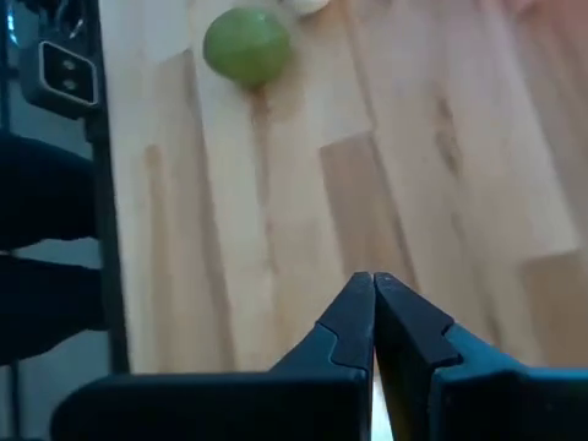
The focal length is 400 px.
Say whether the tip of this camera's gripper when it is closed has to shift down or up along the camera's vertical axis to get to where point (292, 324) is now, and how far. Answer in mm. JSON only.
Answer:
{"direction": "down", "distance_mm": 48}

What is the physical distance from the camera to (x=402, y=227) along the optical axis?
0.235m

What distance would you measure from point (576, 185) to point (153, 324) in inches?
11.66

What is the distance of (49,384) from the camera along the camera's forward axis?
59.55 inches

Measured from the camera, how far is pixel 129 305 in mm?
325

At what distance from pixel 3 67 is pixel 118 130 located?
75.48 inches

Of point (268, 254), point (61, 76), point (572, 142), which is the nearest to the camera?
point (572, 142)

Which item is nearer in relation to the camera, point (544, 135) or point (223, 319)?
point (544, 135)

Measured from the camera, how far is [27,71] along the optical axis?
326 millimetres

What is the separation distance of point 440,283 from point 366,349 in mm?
174

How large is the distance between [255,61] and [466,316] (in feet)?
0.672

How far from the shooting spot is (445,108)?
0.231 metres

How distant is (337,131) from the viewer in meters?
0.262

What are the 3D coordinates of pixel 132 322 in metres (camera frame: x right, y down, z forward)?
(-0.123, 0.079, 0.321)

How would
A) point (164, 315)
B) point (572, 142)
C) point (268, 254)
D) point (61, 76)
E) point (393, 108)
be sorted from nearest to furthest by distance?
point (572, 142) < point (393, 108) < point (268, 254) < point (164, 315) < point (61, 76)

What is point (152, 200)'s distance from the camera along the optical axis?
1.076 ft

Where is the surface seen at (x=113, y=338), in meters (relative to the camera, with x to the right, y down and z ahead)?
(-0.140, 0.093, 0.328)

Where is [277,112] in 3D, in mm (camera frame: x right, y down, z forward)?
(-11, -77, 285)

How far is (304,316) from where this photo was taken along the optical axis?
257 mm

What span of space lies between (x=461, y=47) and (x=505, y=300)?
0.153m

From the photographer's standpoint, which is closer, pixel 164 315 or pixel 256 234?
pixel 256 234

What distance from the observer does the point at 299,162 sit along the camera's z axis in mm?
272

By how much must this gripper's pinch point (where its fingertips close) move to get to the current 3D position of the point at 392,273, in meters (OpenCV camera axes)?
(0.036, 0.013, 0.127)

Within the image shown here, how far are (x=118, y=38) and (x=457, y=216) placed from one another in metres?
0.331

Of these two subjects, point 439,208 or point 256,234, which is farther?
point 256,234

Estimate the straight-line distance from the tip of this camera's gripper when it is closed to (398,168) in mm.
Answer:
148

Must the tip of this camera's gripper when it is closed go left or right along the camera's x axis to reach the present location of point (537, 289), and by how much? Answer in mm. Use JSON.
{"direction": "right", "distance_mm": 106}
